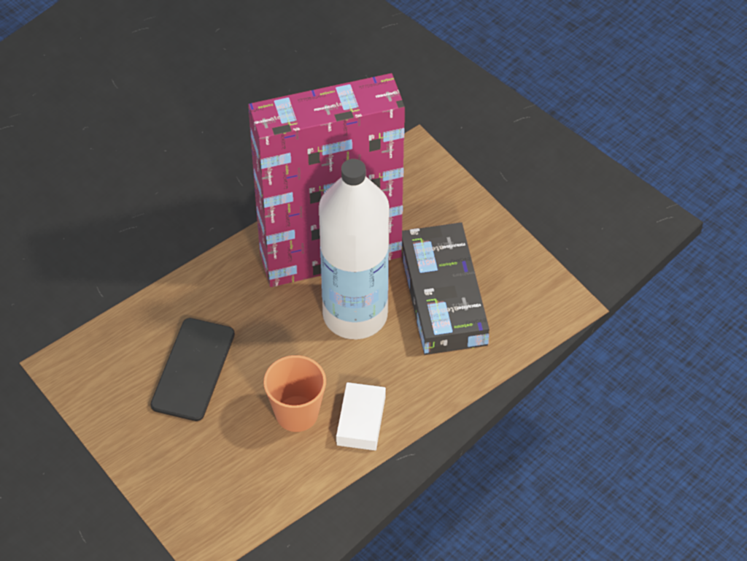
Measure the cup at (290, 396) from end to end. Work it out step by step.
Actual size ≈ 9.5 cm
Edge pixels: (283, 427), (301, 356)
Size in the image = √((301 - 283)² + (427 - 356)²) = 73 px
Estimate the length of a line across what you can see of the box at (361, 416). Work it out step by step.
Actual size ≈ 5.1 cm
Edge pixels: (341, 413), (380, 419)
Size in the image = √((380 - 341)² + (419 - 413)²) = 39 px
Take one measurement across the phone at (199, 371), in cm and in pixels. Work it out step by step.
Actual size ≈ 7.3 cm
Edge pixels: (168, 360), (218, 378)
Size in the image = √((218 - 168)² + (378 - 360)²) = 53 px
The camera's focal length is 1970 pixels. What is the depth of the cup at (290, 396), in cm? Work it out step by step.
Depth = focal length · actual size / size in the image = 1970 · 9.5 / 73 = 256.4 cm
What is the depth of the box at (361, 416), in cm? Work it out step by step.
Depth = focal length · actual size / size in the image = 1970 · 5.1 / 39 = 257.6 cm
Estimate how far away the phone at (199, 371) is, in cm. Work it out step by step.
Depth = focal length · actual size / size in the image = 1970 · 7.3 / 53 = 271.3 cm
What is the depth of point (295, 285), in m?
2.703
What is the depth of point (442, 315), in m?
2.624
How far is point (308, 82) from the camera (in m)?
2.919
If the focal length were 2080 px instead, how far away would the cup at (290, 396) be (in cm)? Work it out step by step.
Depth = focal length · actual size / size in the image = 2080 · 9.5 / 73 = 270.7 cm
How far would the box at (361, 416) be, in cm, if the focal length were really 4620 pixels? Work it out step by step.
Depth = focal length · actual size / size in the image = 4620 · 5.1 / 39 = 604.2 cm
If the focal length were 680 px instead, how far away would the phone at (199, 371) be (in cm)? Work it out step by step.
Depth = focal length · actual size / size in the image = 680 · 7.3 / 53 = 93.7 cm
